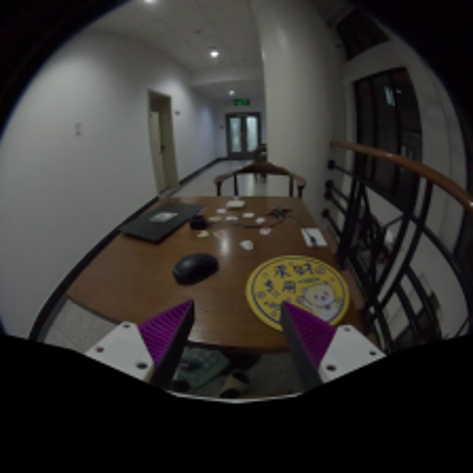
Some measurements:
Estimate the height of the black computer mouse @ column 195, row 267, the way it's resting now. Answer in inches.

Its top is 1.3 inches up.

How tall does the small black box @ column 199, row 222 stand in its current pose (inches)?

I'd say 1.2 inches.

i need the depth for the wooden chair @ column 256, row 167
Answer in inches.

Roughly 56.9 inches from the viewpoint.

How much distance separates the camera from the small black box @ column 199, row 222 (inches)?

Maybe 23.4 inches.

